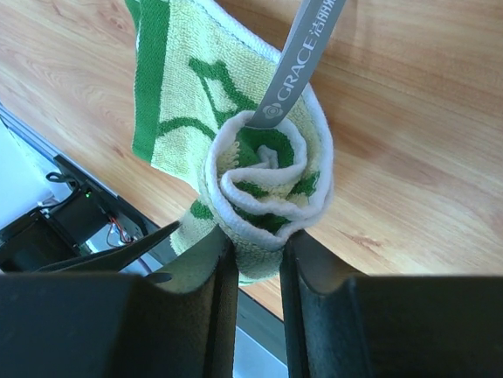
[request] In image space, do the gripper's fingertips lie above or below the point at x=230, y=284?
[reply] Above
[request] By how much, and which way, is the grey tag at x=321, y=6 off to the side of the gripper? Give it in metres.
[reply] 0.020 metres right
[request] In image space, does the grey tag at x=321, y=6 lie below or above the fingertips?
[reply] Above
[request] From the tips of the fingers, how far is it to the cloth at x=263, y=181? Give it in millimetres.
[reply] Around 32 millimetres
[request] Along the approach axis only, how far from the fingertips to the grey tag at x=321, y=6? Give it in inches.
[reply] Around 1.1 inches
